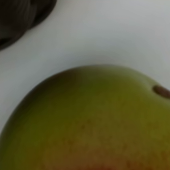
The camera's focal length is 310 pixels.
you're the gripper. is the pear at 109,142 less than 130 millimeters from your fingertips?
yes
